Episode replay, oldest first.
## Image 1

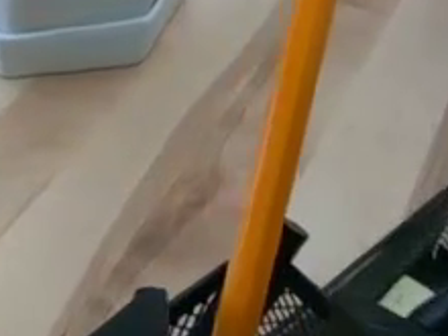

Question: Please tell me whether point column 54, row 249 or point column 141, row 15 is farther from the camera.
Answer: point column 141, row 15

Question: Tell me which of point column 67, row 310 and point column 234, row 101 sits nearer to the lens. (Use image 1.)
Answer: point column 67, row 310

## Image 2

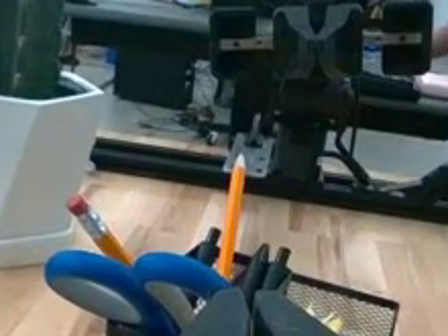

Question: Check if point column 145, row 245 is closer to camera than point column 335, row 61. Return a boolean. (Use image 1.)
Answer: True

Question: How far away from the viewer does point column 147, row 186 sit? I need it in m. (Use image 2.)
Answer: 0.557

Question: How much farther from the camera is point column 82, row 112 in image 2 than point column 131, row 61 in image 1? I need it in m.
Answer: 0.188

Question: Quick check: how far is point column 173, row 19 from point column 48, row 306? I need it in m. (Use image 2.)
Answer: 0.824

